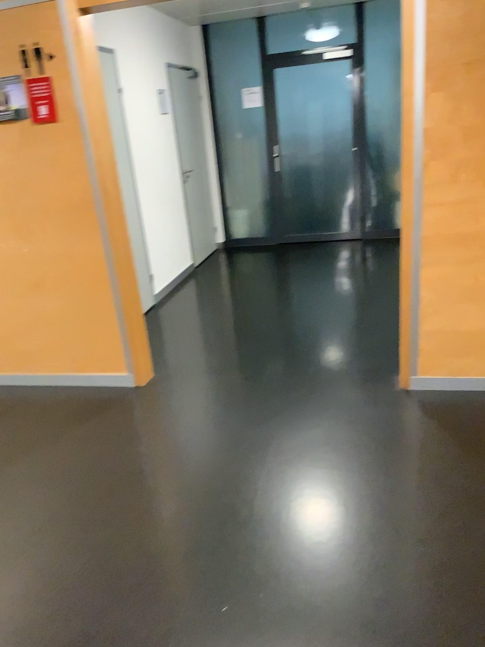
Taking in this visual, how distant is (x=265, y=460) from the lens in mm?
2377

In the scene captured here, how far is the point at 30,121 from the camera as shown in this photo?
9.28ft

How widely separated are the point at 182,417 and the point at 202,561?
3.38 feet

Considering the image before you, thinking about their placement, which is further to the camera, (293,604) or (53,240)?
(53,240)

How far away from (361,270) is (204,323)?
172cm

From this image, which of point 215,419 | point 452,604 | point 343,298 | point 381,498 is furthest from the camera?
point 343,298

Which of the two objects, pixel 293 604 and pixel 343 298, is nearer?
pixel 293 604

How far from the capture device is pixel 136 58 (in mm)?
4340

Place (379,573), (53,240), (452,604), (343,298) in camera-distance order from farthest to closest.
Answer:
(343,298), (53,240), (379,573), (452,604)

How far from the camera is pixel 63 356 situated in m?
3.33

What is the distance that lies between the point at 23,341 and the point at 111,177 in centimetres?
124

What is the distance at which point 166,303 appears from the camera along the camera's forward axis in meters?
4.59

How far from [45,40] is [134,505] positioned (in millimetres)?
2270

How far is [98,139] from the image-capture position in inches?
110

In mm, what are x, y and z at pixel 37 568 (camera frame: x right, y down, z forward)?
(-718, 890, 1898)

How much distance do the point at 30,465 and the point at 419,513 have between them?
1.72 m

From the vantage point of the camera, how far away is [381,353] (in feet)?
10.8

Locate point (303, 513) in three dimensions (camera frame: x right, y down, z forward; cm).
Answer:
(23, 74, 203)

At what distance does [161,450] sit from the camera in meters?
2.54

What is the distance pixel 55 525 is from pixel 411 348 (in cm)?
187

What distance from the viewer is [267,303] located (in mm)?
4410

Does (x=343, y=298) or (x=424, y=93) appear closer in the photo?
(x=424, y=93)

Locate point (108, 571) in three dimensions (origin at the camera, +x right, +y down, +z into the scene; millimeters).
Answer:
(-457, 877, 1851)
